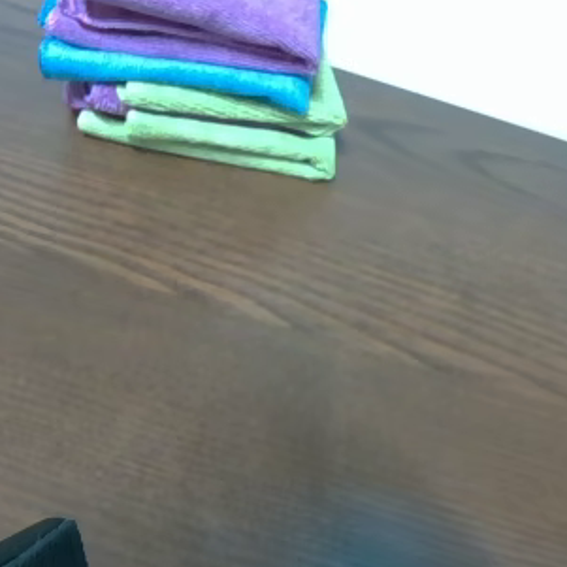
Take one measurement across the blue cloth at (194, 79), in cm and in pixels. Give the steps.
True span: about 15.7 cm
Opposite edges: (40, 56), (310, 97)
Apparent span = sqrt((310 - 40)^2 + (97 - 56)^2) = 273 px
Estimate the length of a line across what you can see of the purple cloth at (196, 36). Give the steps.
True span: about 15.2 cm
Opposite edges: (55, 36), (319, 36)
Apparent span = 319 - 55 = 264 px
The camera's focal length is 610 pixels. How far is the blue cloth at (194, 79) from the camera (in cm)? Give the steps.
Distance from the camera = focal length * true span / apparent span = 610 * 15.7 / 273 = 35.1 cm
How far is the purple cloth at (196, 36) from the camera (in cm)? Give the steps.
Distance from the camera = focal length * true span / apparent span = 610 * 15.2 / 264 = 35.1 cm
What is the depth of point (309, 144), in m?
0.42
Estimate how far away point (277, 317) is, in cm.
32.4
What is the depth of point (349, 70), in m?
0.59
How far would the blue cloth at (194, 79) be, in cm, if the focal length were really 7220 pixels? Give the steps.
Distance from the camera = focal length * true span / apparent span = 7220 * 15.7 / 273 = 415.2 cm
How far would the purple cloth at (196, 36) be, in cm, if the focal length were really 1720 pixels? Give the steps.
Distance from the camera = focal length * true span / apparent span = 1720 * 15.2 / 264 = 99.0 cm
